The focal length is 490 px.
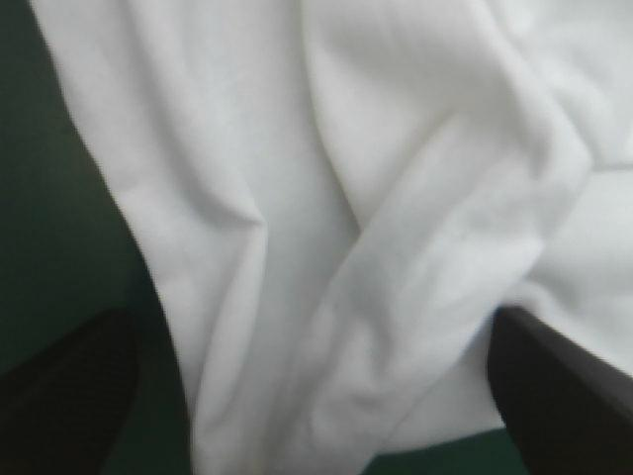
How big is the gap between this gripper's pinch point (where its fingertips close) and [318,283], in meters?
0.01

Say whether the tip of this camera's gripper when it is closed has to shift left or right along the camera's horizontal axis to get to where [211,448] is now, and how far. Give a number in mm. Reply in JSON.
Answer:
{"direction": "left", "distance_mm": 26}

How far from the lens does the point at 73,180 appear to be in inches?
4.47

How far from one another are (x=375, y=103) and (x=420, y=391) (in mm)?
67

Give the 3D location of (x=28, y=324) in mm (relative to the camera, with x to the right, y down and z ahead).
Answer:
(-73, 29, 127)

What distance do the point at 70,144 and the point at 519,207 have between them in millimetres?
101

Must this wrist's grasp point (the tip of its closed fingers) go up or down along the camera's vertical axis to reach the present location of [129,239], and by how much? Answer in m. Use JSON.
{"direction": "up", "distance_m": 0.025}

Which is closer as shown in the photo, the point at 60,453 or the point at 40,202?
the point at 60,453

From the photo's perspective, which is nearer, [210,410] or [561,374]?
[561,374]

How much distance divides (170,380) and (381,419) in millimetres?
56

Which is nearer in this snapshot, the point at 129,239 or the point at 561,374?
the point at 561,374

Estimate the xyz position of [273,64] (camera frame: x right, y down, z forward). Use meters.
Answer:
(-0.008, -0.031, 0.102)

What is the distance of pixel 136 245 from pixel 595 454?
0.10 meters

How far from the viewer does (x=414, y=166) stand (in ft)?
0.35

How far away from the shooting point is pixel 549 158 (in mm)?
104

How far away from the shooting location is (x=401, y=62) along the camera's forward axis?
3.95 inches

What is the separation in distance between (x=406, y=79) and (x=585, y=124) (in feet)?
0.13

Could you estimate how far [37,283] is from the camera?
0.12m

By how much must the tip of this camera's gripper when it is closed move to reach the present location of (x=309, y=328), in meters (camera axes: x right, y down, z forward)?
(-0.002, -0.003, 0.000)

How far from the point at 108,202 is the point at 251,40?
0.05m

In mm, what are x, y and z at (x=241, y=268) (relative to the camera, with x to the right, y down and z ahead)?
(-17, 13, 116)

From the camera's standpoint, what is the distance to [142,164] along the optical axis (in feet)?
0.36

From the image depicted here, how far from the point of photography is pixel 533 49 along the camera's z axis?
3.92 inches

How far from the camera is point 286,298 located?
12.1cm

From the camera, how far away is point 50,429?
8.4cm
